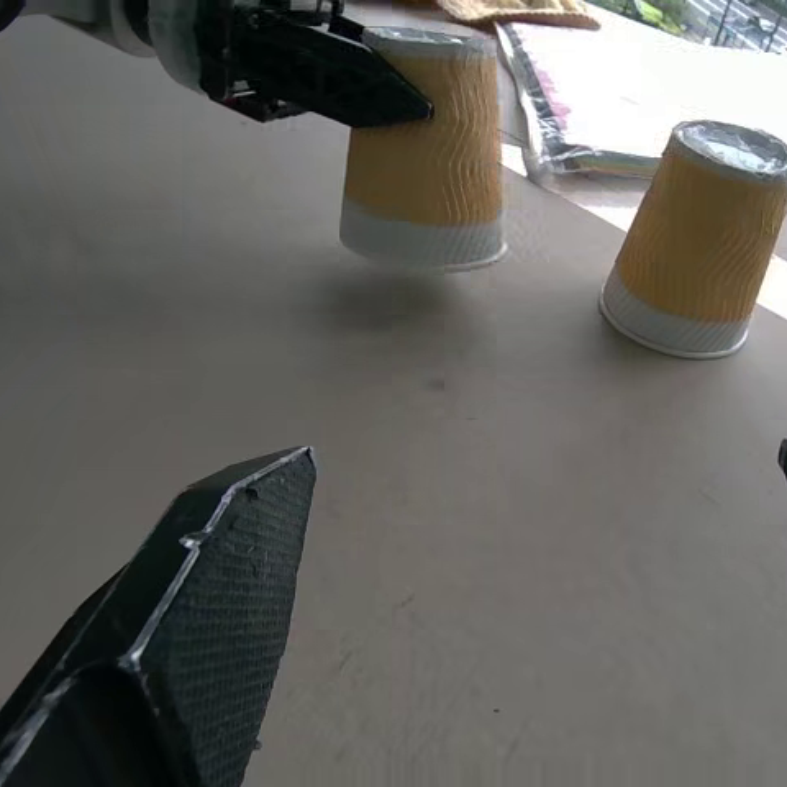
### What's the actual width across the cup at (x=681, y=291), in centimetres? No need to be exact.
6 cm.

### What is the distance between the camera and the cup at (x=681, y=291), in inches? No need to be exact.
11 in.

